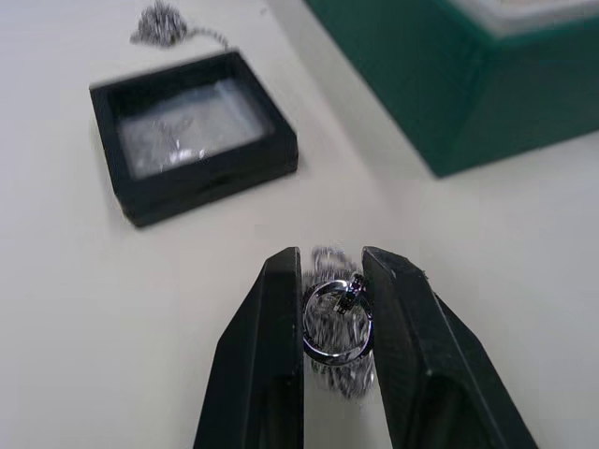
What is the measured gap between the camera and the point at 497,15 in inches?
4.35

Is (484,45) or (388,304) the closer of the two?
(388,304)

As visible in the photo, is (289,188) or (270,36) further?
(270,36)

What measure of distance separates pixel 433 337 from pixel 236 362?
0.034 meters

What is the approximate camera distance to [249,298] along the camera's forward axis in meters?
0.077

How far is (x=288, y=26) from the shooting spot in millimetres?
220

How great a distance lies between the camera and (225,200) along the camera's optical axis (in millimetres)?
147

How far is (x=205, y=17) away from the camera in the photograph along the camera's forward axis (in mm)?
229

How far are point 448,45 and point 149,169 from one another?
0.117 metres

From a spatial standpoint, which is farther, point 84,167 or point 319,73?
point 319,73

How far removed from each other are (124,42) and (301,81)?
113 millimetres

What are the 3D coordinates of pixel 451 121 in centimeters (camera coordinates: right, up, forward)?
(5.5, 3.7, 13.2)

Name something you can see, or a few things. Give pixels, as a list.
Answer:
- silvery ring (336, 321)

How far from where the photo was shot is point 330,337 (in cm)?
9.3

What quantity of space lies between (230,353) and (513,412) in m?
0.046

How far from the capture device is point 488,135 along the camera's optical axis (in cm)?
13.5

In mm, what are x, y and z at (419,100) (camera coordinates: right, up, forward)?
(48, 50, 147)

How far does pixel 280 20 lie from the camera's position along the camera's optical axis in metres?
0.225
